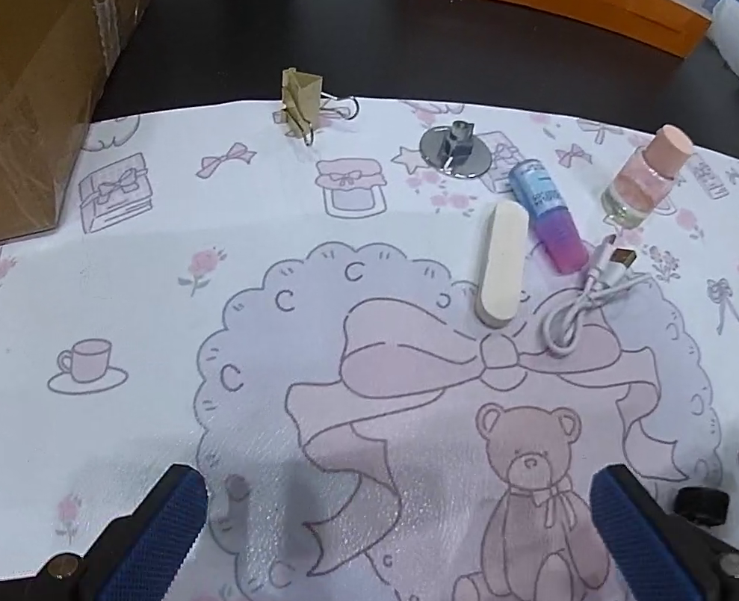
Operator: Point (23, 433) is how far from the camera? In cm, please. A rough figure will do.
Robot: 13 cm.
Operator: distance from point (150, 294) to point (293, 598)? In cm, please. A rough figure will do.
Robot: 12 cm.
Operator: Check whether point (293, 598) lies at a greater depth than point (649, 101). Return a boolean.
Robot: False
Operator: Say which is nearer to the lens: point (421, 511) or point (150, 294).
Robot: Point (421, 511).
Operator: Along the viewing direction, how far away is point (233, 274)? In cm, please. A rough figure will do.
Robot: 18 cm.
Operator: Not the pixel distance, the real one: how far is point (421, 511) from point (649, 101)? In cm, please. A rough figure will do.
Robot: 36 cm.
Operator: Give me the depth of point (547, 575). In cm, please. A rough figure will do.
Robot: 13 cm.
